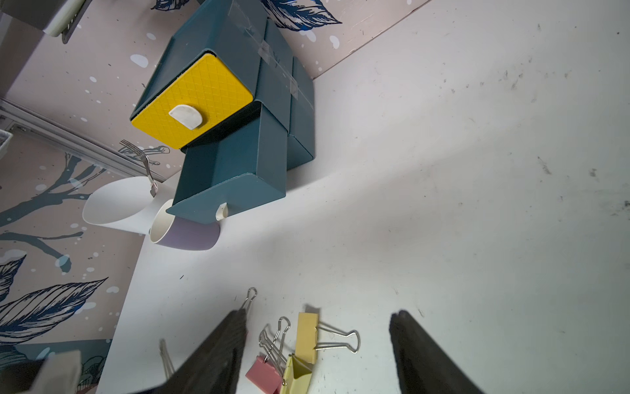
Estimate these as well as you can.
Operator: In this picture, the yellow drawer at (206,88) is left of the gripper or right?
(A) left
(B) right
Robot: A
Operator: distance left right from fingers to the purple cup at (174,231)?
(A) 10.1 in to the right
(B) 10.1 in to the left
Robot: B
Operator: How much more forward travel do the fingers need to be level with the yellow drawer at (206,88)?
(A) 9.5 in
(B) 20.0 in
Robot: A
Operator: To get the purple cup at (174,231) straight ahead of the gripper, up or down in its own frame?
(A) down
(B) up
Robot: A
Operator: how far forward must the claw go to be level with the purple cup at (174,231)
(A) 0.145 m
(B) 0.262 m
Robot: B
